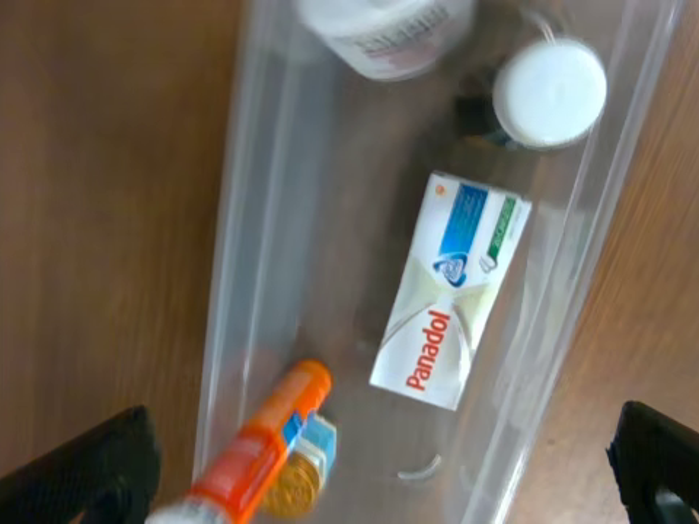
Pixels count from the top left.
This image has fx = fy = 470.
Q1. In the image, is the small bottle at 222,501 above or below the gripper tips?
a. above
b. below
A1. b.

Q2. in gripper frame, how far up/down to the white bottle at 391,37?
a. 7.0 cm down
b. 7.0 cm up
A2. b.

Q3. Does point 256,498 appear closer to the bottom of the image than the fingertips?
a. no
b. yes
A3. b.

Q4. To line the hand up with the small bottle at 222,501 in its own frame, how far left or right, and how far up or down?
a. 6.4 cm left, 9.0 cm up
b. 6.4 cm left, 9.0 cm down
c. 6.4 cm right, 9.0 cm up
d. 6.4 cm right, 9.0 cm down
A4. b.

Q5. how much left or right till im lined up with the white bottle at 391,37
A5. 0.1 cm right

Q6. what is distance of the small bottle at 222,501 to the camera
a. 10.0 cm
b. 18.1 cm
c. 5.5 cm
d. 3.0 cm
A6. b.

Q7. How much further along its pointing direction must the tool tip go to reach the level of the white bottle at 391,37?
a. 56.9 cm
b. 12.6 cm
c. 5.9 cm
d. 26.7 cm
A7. b.

